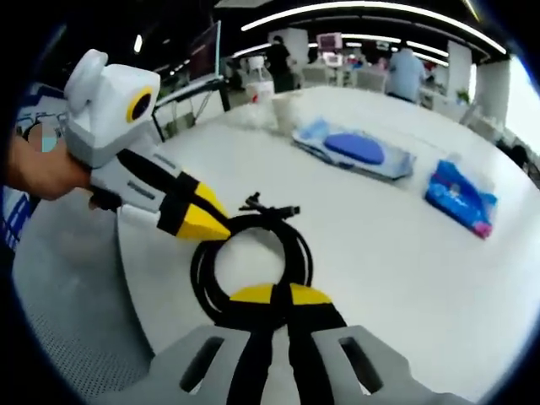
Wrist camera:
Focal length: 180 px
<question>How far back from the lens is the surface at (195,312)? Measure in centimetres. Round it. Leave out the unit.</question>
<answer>12</answer>
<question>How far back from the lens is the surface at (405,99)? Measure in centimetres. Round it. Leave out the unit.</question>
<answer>167</answer>
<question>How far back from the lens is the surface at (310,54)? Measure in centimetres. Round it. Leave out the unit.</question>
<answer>199</answer>
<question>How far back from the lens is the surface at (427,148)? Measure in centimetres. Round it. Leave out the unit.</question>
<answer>28</answer>
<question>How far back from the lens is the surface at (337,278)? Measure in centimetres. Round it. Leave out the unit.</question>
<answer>14</answer>
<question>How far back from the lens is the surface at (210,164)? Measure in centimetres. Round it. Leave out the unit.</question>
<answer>30</answer>
